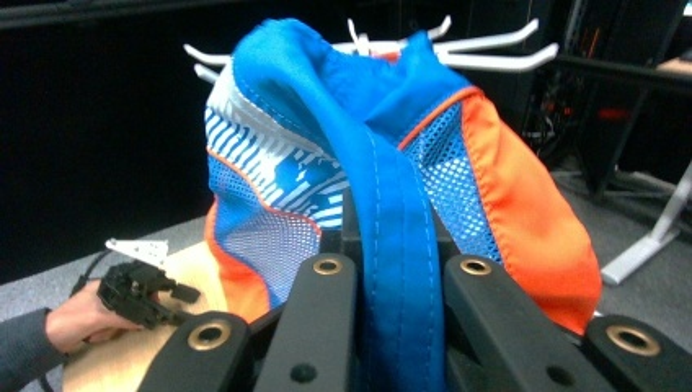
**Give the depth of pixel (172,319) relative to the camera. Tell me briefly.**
Somewhere near 1.6 ft.

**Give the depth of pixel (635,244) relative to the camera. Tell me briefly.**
Somewhere near 4.6 ft.

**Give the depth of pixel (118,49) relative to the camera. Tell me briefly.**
Somewhere near 3.7 ft.

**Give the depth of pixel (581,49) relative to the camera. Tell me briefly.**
Somewhere near 5.2 ft.

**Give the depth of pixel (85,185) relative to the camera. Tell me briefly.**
Somewhere near 4.3 ft.

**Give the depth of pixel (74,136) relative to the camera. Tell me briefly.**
Somewhere near 4.0 ft.

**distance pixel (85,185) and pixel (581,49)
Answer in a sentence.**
It comes to 7.1 ft.

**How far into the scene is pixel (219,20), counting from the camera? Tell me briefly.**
Looks like 4.0 ft.

